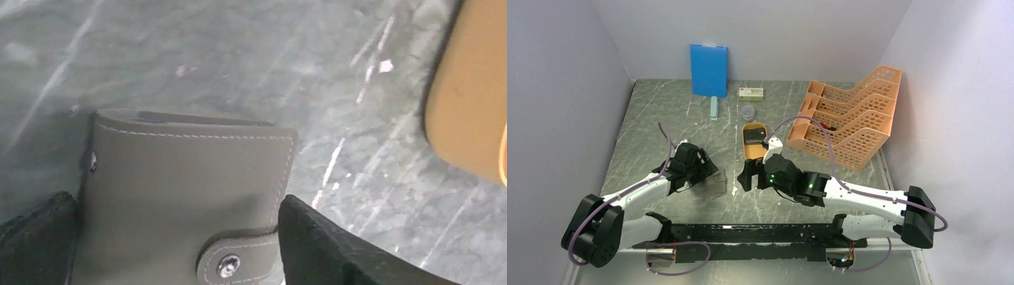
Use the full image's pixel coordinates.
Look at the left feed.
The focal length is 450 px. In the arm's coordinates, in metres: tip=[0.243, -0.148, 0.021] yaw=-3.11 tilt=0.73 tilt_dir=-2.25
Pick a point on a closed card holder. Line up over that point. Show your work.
Closed card holder: pixel (189, 171)
Spot straight below the gripper: (173, 200)
Gap right in the image ≈ 0.003 m
Gap up in the image ≈ 0.011 m
Image right, in the arm's axes = (cos(yaw), sin(yaw)) = (cos(-3.11), sin(-3.11)) = (-1.000, -0.032)
Image up, in the arm's axes = (-sin(yaw), cos(yaw)) = (0.032, -1.000)
Move = gap right * image right + gap up * image up = 0.003 * (-1.000, -0.032) + 0.011 * (0.032, -1.000) = (-0.003, -0.011) m
New position = tip + move = (0.243, -0.148) + (-0.003, -0.011) = (0.240, -0.159) m
Distance to move = sqrt((-0.003)^2 + (-0.011)^2) = 0.011 m
Lined up to begin with (within 0.02 m)? 0.011 < 0.02, so yes
